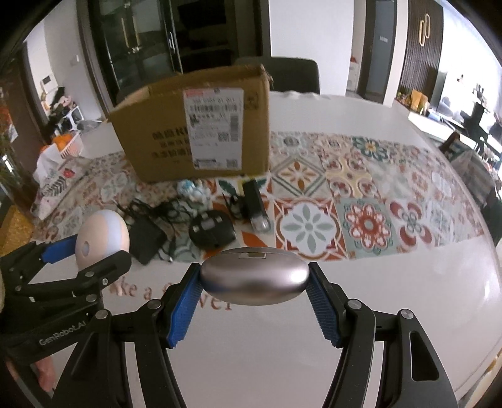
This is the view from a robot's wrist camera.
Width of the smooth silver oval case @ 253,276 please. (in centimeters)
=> Probably around 3.2 cm.
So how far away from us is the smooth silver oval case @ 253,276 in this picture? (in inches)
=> Estimated at 3.7 in.
